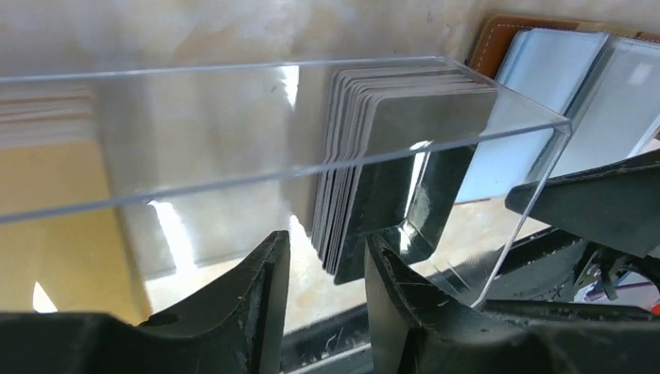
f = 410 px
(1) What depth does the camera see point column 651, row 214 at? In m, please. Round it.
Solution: 0.17 metres
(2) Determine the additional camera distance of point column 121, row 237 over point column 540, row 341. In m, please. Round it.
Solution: 0.08 metres
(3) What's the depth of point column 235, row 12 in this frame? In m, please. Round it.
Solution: 0.13 metres
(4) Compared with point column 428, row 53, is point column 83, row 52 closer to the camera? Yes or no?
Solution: yes
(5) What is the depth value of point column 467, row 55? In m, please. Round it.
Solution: 0.18 metres
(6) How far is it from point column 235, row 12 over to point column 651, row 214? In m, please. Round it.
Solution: 0.18 metres
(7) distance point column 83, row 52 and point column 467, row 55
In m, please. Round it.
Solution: 0.15 metres
